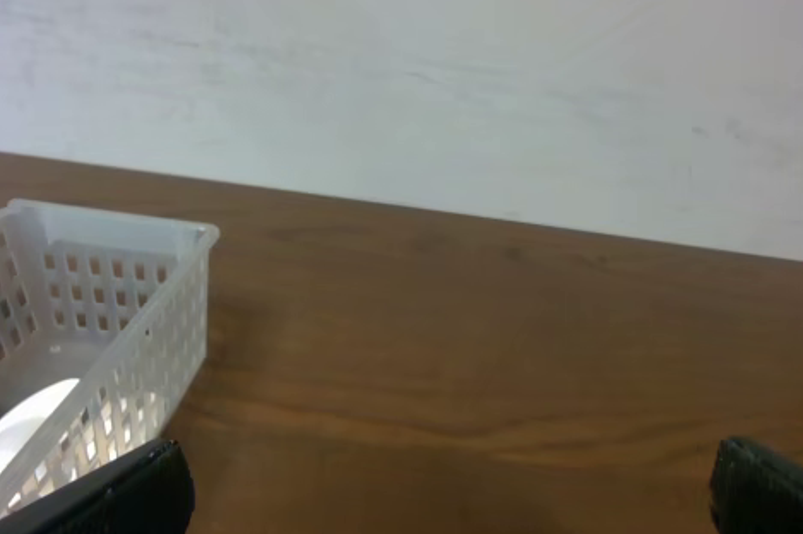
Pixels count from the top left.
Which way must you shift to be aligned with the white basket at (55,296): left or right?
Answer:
left
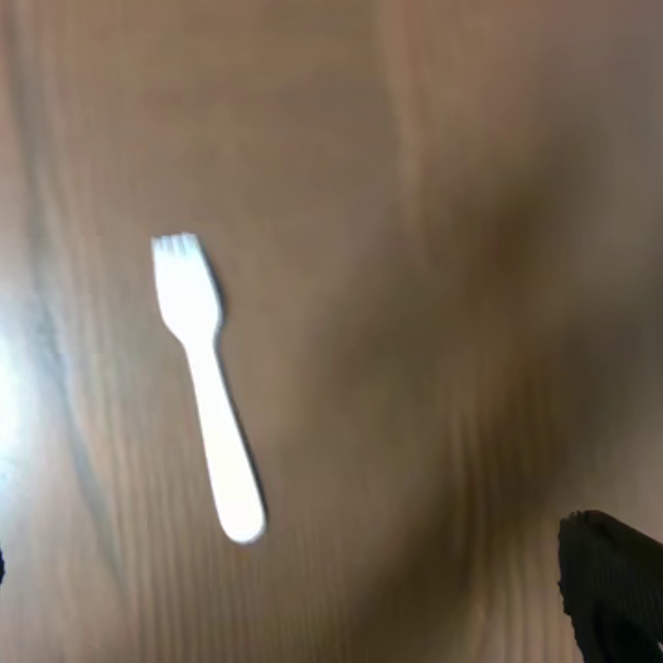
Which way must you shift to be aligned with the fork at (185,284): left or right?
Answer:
left
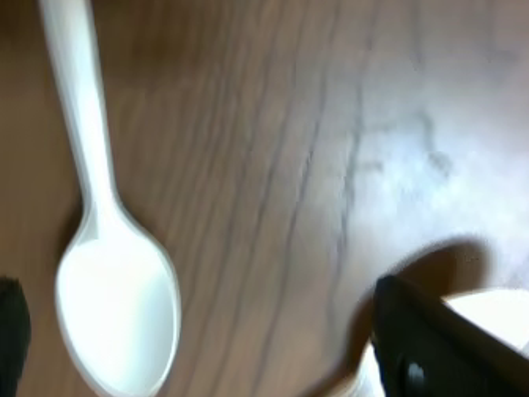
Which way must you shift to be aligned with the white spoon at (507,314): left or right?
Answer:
right
